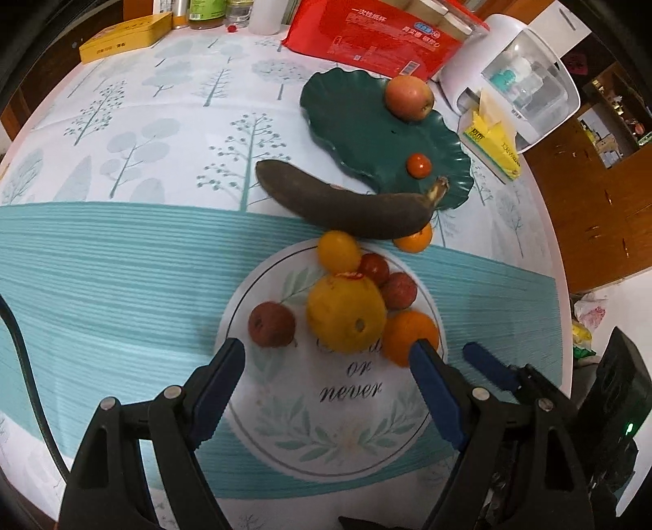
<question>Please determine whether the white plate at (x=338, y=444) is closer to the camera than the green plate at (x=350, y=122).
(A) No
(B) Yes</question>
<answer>B</answer>
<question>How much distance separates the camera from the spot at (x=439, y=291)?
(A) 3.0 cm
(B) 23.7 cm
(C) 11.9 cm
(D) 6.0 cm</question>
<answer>B</answer>
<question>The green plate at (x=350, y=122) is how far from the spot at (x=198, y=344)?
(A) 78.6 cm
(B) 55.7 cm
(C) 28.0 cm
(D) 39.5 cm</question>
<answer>C</answer>
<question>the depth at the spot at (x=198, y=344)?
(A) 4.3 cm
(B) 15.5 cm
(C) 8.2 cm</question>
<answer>B</answer>
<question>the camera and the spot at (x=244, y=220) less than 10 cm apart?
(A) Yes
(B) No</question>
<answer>B</answer>
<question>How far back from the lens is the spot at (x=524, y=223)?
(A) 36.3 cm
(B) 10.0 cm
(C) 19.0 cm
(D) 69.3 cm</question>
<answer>A</answer>
